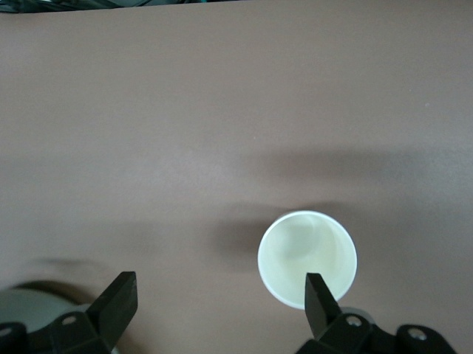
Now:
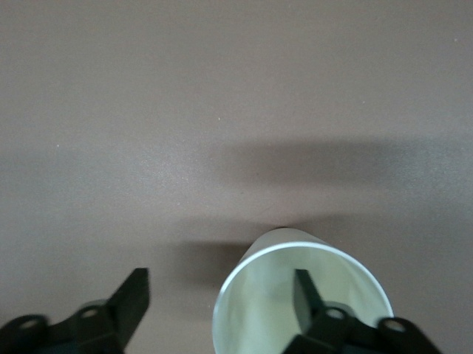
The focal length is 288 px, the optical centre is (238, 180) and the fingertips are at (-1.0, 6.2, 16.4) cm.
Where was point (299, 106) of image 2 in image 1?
[310, 129]
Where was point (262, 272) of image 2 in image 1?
[281, 239]
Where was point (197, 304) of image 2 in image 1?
[239, 261]
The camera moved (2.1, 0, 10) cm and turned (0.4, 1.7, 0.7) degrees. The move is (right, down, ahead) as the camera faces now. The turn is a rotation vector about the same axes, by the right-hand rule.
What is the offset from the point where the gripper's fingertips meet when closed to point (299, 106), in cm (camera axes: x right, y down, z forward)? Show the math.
In image 1: (310, 129)
Lens distortion: small
Without the rotation = (310, 129) rotated by (-0.4, -1.7, -0.7) degrees = (300, 131)
Parallax in y = 131 − 106 = 25 px
Pixels from centre = 131 − 180 = -49 px
Depth = (focal length × move down − pixels from centre × move ahead) ÷ parallax = (288 × 0 − (-49) × 10) ÷ 25 = (0 − (-490)) ÷ 25 = 490 ÷ 25 = 19.6 cm
Right of the camera = (x − centre x) × depth ÷ focal length = (299 − 238) × 19.6 ÷ 288 = 4.2 cm
Down from the camera = (y − centre y) × depth ÷ focal length = (106 − 180) × 19.6 ÷ 288 = -5.0 cm
From the fingertips = (right, down, depth) − fingertips = (4.2, -5.0, 19.6) − (-1.0, 6.2, 16.4) = (5.2, -11.2, 3.2) cm
Between the fingers? no
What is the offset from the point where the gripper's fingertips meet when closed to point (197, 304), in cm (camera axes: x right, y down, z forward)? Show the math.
In image 1: (239, 261)
Lens distortion: small
Without the rotation = (239, 261) rotated by (-0.4, -1.7, -0.7) degrees = (231, 263)
Parallax in y = 263 − 304 = -41 px
Pixels from centre = 263 − 180 = 83 px
Depth = (focal length × move down − pixels from centre × move ahead) ÷ parallax = (288 × 0 − 83 × 10) ÷ (-41) = (0 − 830) ÷ (-41) = -830 ÷ (-41) = 20.2 cm
Right of the camera ≈ -2.9 cm
Down from the camera ≈ 8.9 cm
From the fingertips = (right, down, depth) − fingertips = (-2.9, 8.9, 20.2) − (-1.0, 6.2, 16.4) = (-1.9, 2.7, 3.8) cm
Between the fingers? no
